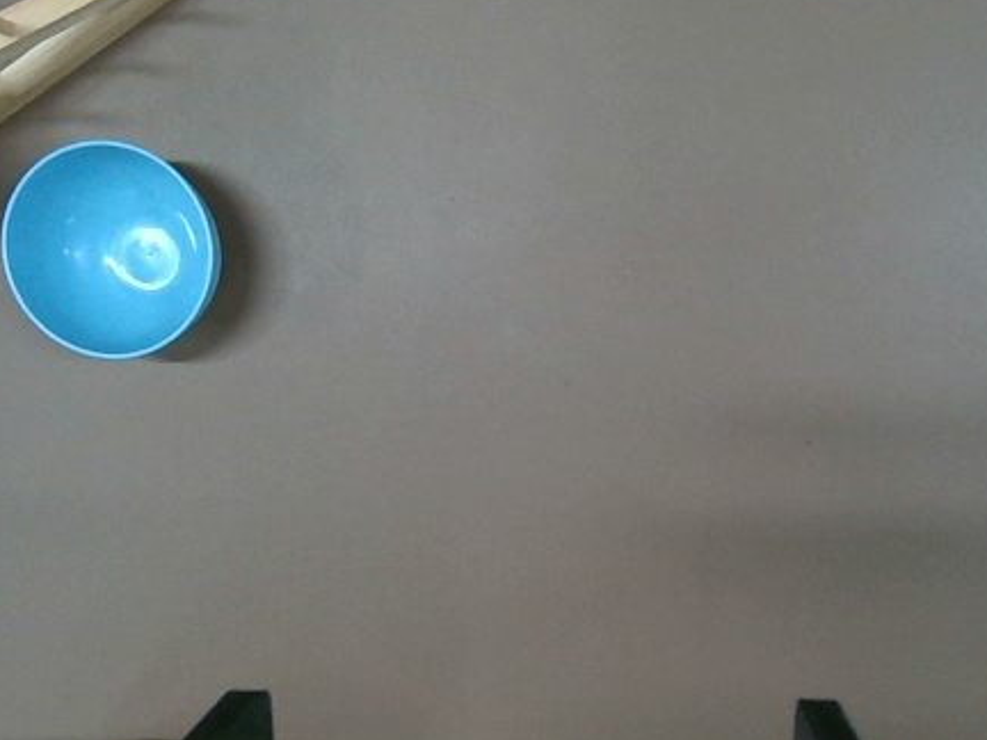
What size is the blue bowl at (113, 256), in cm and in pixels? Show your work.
True size ≈ 13.5 cm
Opposite edges: (35, 323), (182, 176)
Size in the image = sqrt((182 - 35)^2 + (323 - 176)^2) = 208 px
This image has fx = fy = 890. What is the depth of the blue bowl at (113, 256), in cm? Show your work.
Distance = focal length * true size / size in the image = 890 * 13.5 / 208 = 57.8 cm
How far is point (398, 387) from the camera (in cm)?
61.3
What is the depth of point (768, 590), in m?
0.63
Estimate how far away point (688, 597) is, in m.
0.63
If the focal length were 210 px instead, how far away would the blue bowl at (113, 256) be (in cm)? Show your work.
Distance = focal length * true size / size in the image = 210 * 13.5 / 208 = 13.6 cm
